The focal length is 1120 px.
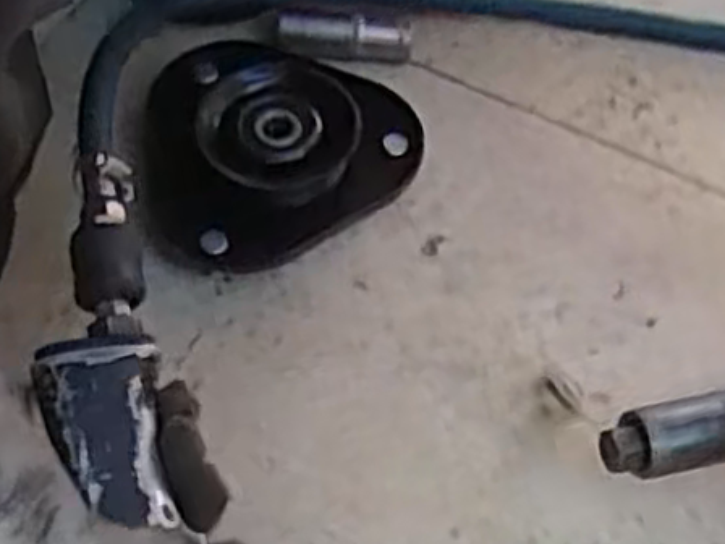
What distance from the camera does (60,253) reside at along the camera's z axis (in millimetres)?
586

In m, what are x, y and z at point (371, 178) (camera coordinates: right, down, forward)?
(0.004, -0.048, 0.598)

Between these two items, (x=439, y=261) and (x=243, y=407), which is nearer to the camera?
(x=243, y=407)

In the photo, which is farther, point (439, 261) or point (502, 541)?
point (439, 261)

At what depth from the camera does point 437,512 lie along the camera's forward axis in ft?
1.699

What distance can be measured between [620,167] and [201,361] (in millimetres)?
259

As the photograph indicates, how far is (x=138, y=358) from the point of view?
46.1 centimetres

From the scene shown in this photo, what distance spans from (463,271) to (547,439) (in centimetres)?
10.5

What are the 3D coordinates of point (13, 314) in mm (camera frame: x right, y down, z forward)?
(-179, 22, 565)

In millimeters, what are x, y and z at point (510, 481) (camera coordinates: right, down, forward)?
(69, 99, 526)

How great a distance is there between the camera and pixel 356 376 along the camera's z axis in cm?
55.7

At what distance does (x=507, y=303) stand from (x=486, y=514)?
122 millimetres

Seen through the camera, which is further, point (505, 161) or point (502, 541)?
point (505, 161)

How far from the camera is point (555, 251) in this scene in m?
0.604

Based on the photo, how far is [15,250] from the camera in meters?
0.583

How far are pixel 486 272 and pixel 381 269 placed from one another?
5.6 cm

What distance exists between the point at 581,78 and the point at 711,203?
108 millimetres

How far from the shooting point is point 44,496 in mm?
405

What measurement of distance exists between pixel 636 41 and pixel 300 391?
30.9 cm

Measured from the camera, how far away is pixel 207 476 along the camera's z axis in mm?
459

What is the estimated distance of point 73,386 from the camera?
449 millimetres
